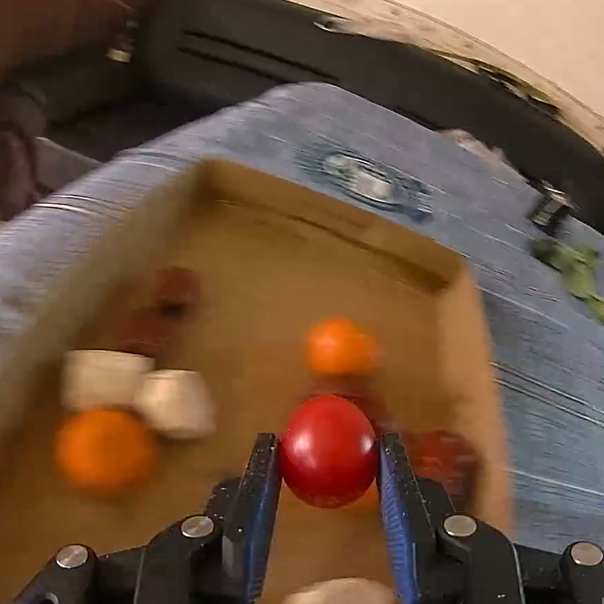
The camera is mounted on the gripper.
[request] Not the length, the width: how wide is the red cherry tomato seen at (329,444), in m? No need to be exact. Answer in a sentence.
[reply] The true width of the red cherry tomato seen at (329,444) is 0.03 m.
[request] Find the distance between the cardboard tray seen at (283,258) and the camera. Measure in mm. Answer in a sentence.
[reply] Measured from the camera, the cardboard tray seen at (283,258) is 275 mm away.
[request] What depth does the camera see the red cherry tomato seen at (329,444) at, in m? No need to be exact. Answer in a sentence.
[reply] From the lens, the red cherry tomato seen at (329,444) is about 0.11 m away.
